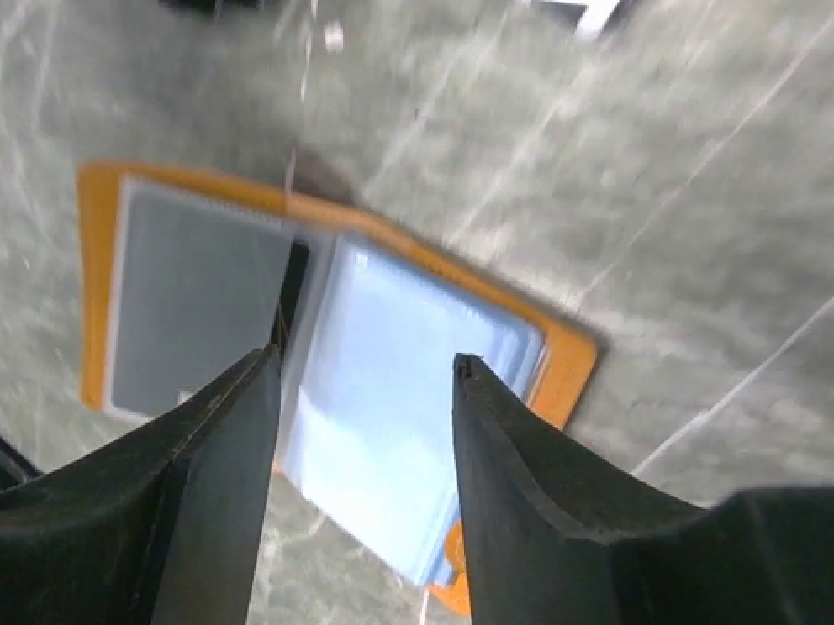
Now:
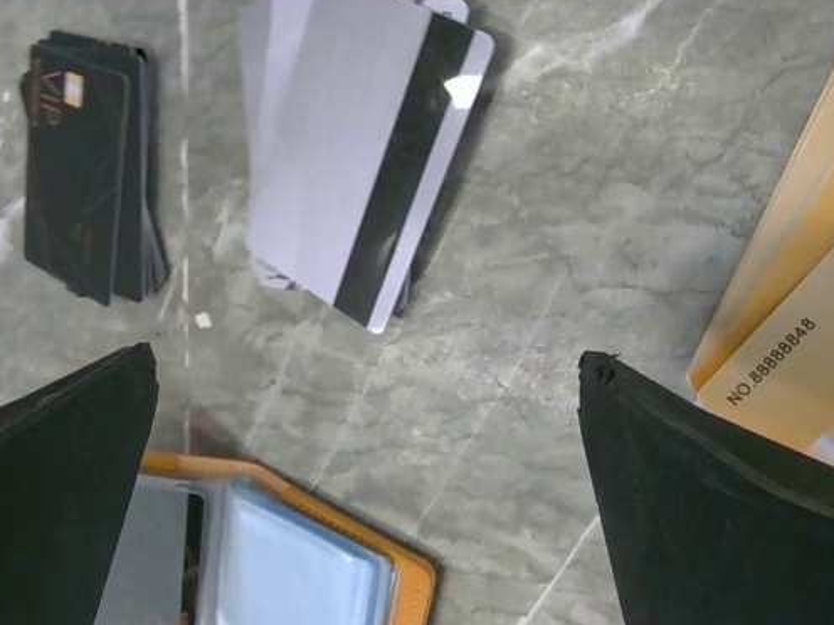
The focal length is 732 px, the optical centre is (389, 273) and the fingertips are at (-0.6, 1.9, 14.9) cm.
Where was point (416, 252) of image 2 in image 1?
out of view
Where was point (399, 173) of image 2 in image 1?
out of view
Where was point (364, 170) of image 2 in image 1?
out of view
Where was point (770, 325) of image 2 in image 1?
out of view
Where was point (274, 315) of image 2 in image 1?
[435, 24]
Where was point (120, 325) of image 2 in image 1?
[221, 48]
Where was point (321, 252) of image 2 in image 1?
out of view
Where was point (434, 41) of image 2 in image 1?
out of view
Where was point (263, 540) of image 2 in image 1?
[377, 303]
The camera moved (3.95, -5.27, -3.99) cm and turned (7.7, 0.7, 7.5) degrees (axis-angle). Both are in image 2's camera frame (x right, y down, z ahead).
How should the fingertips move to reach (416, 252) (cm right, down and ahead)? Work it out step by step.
Match in image 1: out of view, so can't triangulate
Depth by eye ≈ 20.2 cm
Right of the camera = (x - centre x) · depth / focal length = (416 - 389) · 20.2 / 732 = 0.7 cm
Down from the camera = (y - centre y) · depth / focal length = (252 - 273) · 20.2 / 732 = -0.6 cm
From the fingertips = (right, down, depth) - fingertips = (0.7, -0.6, 20.2) - (-0.6, 1.9, 14.9) = (1.3, -2.5, 5.3) cm
If I closed now, would that point be between the fingertips? no
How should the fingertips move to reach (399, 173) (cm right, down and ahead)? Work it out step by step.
Match in image 1: out of view, so can't triangulate
Depth by eye ≈ 19.3 cm
Right of the camera = (x - centre x) · depth / focal length = (399 - 389) · 19.3 / 732 = 0.3 cm
Down from the camera = (y - centre y) · depth / focal length = (173 - 273) · 19.3 / 732 = -2.6 cm
From the fingertips = (right, down, depth) - fingertips = (0.3, -2.6, 19.3) - (-0.6, 1.9, 14.9) = (0.9, -4.5, 4.4) cm
If I closed now, would that point be between the fingertips? no
